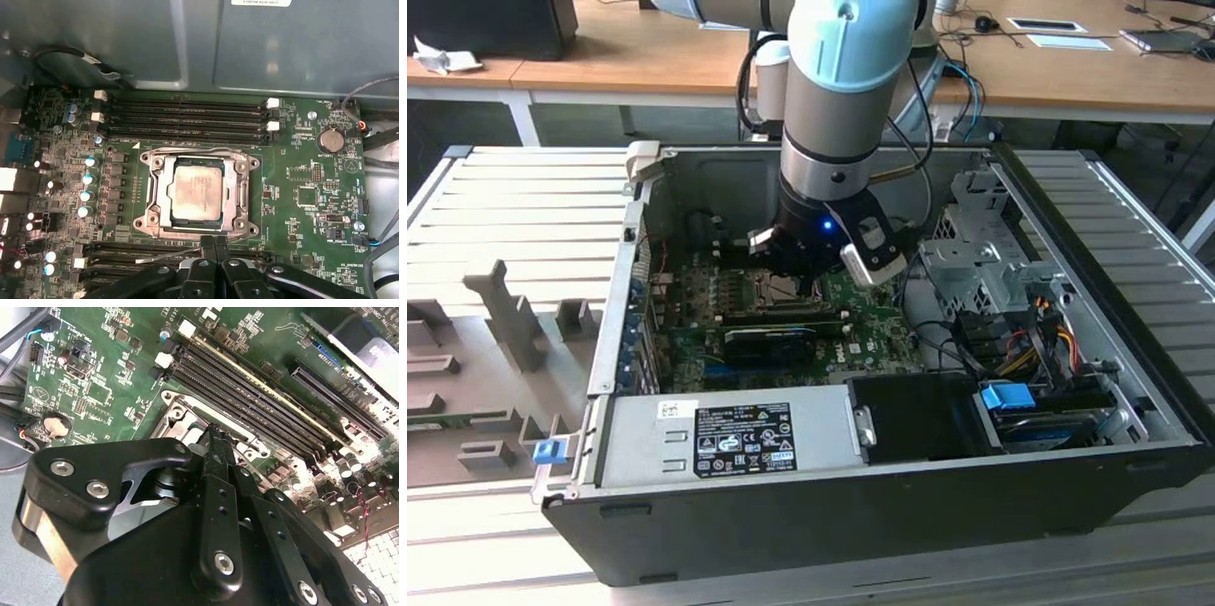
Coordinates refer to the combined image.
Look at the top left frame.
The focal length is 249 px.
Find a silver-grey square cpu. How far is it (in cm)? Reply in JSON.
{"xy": [198, 197], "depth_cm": 20.0}
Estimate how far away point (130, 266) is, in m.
0.195
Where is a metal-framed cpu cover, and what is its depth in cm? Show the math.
Position in the image: (240, 186)
Endpoints: (147, 193), (248, 194)
Apparent size = sqrt((248 - 147)^2 + (194 - 193)^2) = 101 px
Real size: about 8.3 cm
Depth = focal length * real size / apparent size = 249 * 8.3 / 101 = 20.5 cm
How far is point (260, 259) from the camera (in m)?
0.189
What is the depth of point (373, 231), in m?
0.214
